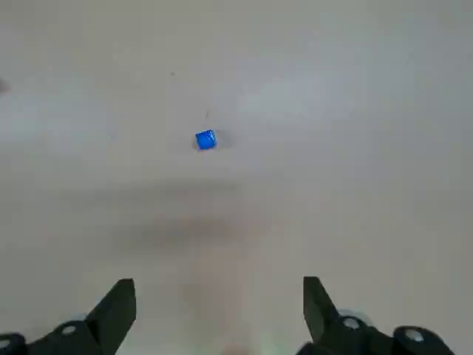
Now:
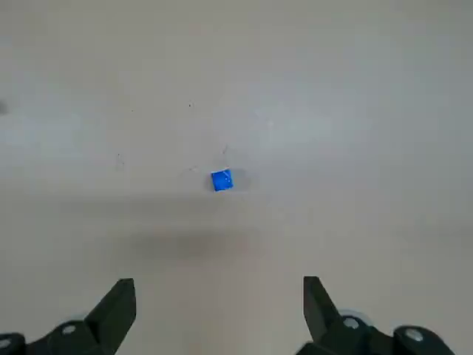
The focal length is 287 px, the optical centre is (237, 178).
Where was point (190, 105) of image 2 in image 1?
[172, 74]
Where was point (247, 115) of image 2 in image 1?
[225, 80]
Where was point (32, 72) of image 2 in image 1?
[27, 54]
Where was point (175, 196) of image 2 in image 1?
[166, 158]
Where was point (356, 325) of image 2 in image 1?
on the gripper
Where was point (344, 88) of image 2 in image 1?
[310, 49]
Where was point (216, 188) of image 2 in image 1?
[200, 147]
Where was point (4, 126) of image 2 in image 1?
[8, 105]
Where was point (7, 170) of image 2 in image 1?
[16, 144]
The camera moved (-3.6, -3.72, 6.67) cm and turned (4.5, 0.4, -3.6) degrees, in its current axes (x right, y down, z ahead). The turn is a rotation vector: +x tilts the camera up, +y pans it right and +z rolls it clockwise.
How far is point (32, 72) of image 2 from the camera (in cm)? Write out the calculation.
Match in image 1: (27, 54)
Lens distortion: small
With the camera's turn undone = (27, 54) rotated by (-4.5, -0.4, 3.6) degrees = (38, 67)
Disparity in x = 38 - 32 = 6 px, too small to triangulate
Estimated depth: about 49.9 cm
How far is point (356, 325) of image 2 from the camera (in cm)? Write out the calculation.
Match in image 1: it moves with the camera, so can't triangulate
Estimated depth: about 9.2 cm
